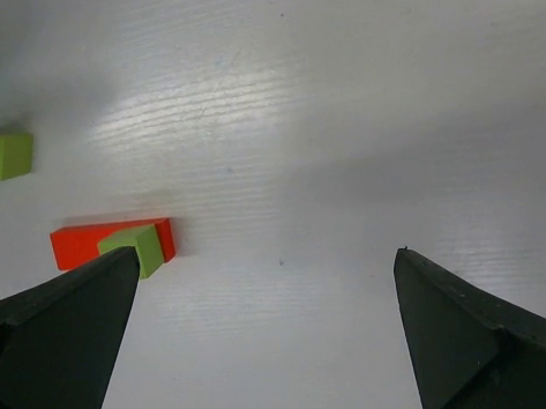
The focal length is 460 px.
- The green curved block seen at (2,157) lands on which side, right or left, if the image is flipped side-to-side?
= right
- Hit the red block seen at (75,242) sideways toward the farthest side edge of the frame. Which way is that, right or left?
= right
